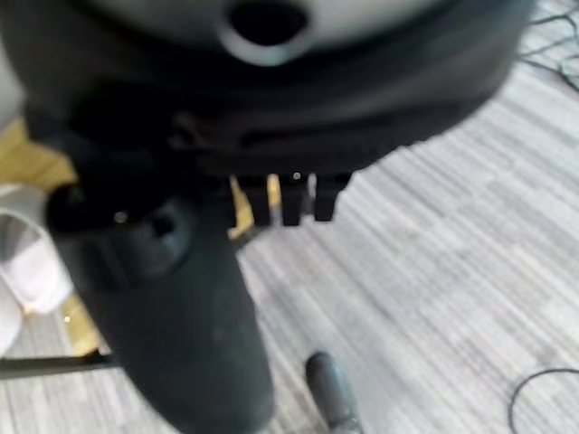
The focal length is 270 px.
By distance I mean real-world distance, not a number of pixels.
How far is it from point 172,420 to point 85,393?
0.708 meters

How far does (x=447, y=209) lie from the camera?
538 mm

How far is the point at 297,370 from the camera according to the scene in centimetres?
50.3

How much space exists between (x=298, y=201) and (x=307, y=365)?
18.21 inches

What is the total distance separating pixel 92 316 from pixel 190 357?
0.080ft

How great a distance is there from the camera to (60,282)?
347mm

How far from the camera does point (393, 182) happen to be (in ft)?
1.902

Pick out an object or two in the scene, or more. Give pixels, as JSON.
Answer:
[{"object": "floor", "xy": [434, 254]}]

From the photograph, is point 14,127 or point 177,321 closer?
point 177,321

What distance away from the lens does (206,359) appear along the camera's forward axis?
0.232 feet

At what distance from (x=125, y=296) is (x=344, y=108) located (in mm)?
56

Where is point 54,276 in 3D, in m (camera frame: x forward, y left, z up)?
(0.348, 0.300, -0.065)

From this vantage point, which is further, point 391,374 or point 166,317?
point 391,374

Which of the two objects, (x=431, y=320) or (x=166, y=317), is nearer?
(x=166, y=317)

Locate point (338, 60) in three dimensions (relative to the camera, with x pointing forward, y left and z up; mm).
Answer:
(44, -8, 27)

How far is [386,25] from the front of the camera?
1.62 inches

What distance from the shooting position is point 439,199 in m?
0.547

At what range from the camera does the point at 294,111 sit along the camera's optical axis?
0.157 ft
